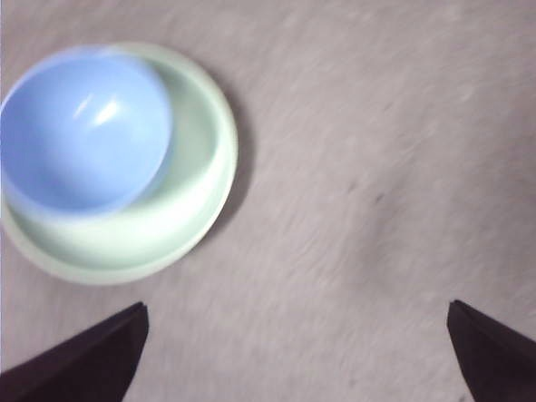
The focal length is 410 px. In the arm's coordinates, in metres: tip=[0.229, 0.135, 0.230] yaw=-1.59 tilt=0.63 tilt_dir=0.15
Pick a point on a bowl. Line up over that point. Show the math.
Bowl: pixel (84, 132)
Where the gripper would land: (329, 318)
Offset right in the image ≈ -0.209 m
Offset up in the image ≈ 0.156 m
Image right, in the arm's axes = (cos(yaw), sin(yaw)) = (cos(-1.59), sin(-1.59)) = (-0.019, -1.000)
Image up, in the arm's axes = (-sin(yaw), cos(yaw)) = (1.000, -0.019)
Move = offset right × image right + offset up × image up = -0.209 × (-0.019, -1.000) + 0.156 × (1.000, -0.019) = (0.160, 0.206) m
Target = tip + move = (0.229, 0.135) + (0.160, 0.206) = (0.389, 0.341) m
Length of the move = √(0.160² + 0.206²) = 0.261 m
Lined up before moving (within 0.02 m)? 0.261 ≥ 0.02, so no
